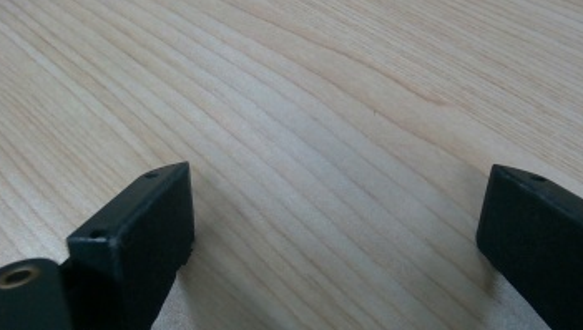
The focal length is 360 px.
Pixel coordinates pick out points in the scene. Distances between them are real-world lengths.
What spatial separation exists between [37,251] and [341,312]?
8.4cm

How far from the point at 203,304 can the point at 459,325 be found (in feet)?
0.21

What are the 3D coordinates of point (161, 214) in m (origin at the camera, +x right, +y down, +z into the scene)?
(-0.025, 0.010, 0.071)

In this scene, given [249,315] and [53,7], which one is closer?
[249,315]

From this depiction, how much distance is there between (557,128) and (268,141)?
9.4cm

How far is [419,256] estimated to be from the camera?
9.7cm

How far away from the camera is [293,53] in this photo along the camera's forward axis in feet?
0.44

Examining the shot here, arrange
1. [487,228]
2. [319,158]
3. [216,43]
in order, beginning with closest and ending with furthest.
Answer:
[487,228]
[319,158]
[216,43]

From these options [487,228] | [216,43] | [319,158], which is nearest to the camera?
[487,228]

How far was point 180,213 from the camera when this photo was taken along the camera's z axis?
8.2 centimetres

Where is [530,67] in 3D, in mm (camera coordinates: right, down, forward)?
(86, -35, 128)

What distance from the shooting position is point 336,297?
0.09 meters

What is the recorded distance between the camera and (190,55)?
134 mm

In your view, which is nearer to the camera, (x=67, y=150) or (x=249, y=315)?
(x=249, y=315)

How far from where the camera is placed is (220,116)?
0.396 feet

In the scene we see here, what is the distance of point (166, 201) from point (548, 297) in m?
0.08

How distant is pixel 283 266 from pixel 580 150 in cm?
10.0

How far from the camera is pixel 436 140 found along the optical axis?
11.4cm

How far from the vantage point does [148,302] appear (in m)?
0.07

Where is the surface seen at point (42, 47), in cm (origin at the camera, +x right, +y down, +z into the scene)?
(-9.4, -4.5, 13.8)

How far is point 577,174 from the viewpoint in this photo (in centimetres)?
10.7

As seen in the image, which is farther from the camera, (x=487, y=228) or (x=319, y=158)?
(x=319, y=158)

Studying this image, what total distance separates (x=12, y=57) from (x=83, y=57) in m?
0.03
